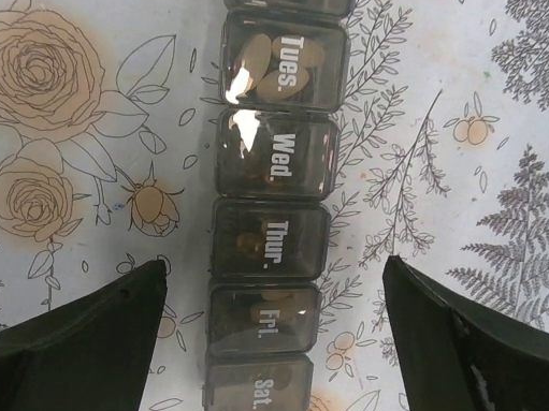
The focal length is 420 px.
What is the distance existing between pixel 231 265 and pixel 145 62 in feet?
0.238

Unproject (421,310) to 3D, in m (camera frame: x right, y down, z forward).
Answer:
(0.039, 0.028, 0.112)

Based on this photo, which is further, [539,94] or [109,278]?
[539,94]

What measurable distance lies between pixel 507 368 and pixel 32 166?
0.471ft

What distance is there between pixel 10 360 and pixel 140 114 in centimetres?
9.6

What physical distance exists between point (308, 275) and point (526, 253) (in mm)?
117

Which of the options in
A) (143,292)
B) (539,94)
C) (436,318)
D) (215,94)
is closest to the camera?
(436,318)

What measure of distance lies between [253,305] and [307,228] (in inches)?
1.27

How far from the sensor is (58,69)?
0.442 ft

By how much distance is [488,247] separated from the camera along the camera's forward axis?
0.619 feet

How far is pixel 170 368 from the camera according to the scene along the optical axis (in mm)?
166

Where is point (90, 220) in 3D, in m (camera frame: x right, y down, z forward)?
(-0.064, 0.005, 0.147)

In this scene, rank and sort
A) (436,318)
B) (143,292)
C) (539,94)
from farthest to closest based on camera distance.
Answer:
1. (539,94)
2. (143,292)
3. (436,318)

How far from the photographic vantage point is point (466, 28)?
0.536 ft

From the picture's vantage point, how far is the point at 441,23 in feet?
0.526

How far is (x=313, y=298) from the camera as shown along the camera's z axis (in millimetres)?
148

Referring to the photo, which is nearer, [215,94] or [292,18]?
[292,18]

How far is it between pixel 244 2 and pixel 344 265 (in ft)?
0.344

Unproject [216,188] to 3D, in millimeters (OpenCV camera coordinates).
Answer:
(-18, -5, 133)

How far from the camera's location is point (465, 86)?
169 millimetres

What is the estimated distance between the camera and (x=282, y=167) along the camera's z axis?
0.440 ft

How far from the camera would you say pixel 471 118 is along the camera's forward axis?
0.172 m
